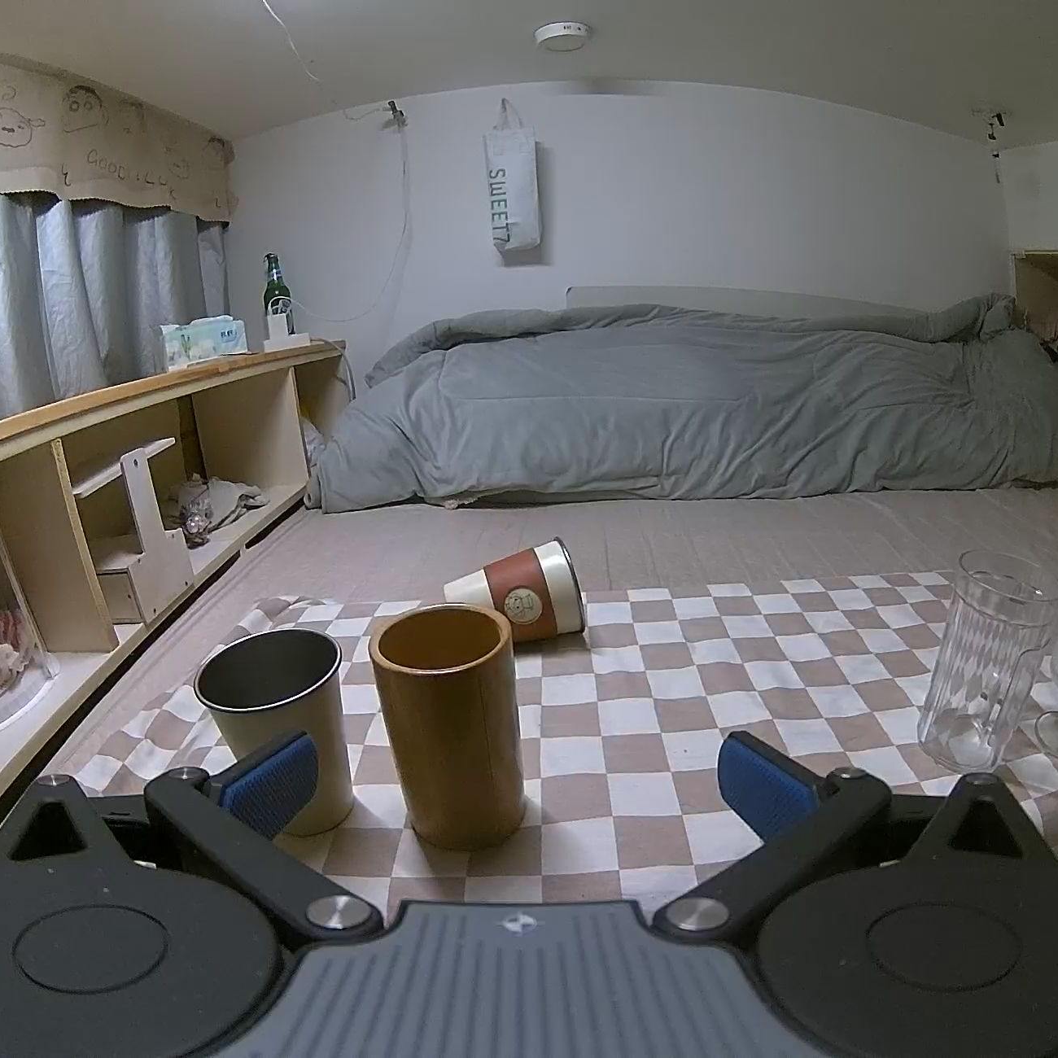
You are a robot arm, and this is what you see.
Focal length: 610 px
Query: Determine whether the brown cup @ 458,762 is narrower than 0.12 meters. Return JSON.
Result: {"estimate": true}
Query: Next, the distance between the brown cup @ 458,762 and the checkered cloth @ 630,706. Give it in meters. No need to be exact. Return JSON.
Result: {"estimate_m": 0.17}
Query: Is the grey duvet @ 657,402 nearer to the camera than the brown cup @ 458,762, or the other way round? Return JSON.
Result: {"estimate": "brown cup"}
